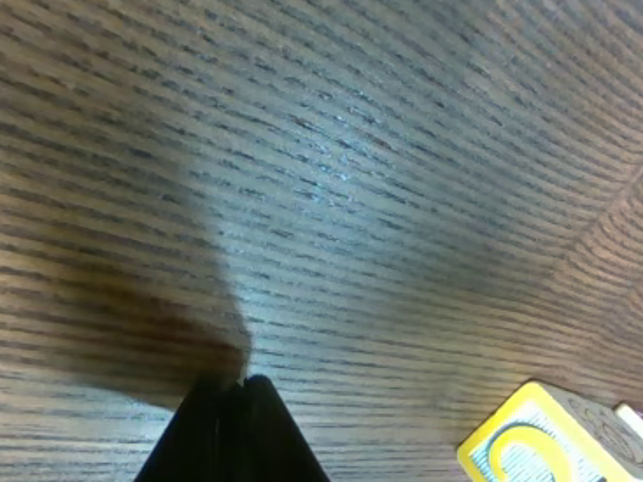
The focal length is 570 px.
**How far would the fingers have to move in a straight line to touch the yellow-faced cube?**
approx. 86 mm

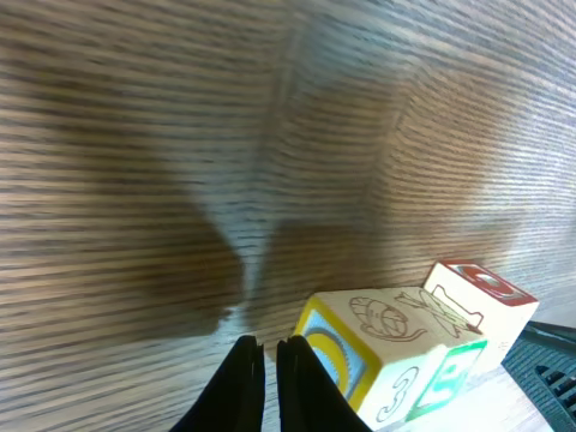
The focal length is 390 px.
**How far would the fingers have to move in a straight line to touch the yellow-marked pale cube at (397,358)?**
approx. 32 mm

